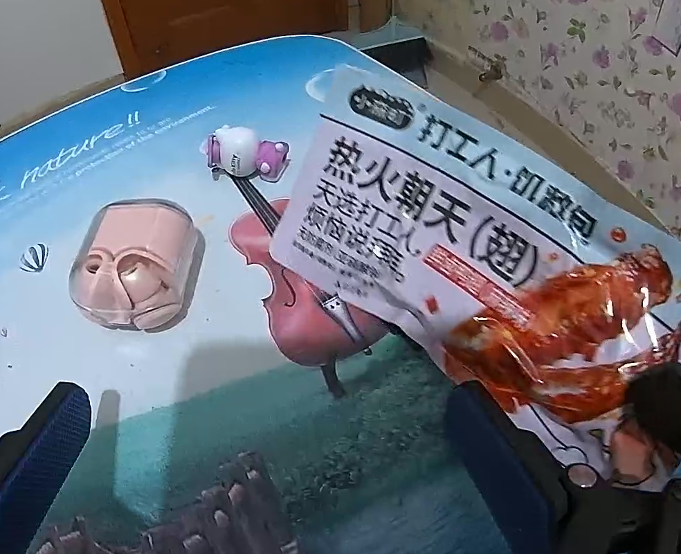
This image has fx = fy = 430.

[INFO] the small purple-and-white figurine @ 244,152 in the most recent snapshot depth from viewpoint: 16.1 centimetres
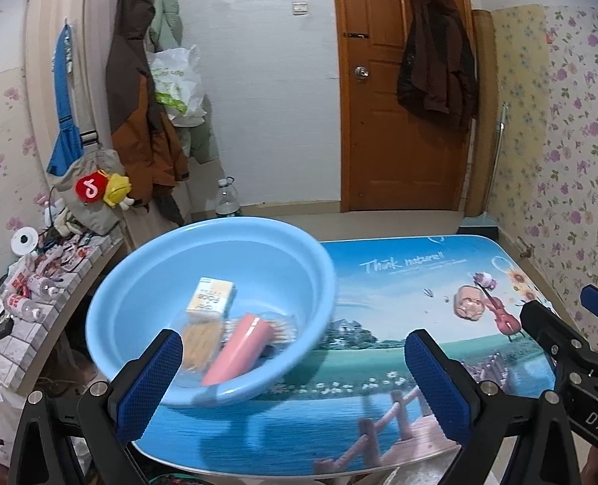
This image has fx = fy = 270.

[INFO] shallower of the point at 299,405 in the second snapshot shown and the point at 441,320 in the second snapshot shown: the point at 299,405 in the second snapshot shown
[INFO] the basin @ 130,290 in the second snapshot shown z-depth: 25.7 centimetres
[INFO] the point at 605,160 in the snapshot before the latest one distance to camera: 90.5 centimetres
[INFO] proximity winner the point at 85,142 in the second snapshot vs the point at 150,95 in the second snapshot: the point at 85,142 in the second snapshot
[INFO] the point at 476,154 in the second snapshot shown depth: 134.5 centimetres
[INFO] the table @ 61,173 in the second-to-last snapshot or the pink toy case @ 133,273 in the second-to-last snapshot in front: the pink toy case
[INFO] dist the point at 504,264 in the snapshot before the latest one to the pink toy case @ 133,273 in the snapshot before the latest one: 10.4 centimetres
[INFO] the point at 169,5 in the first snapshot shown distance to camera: 108.1 centimetres
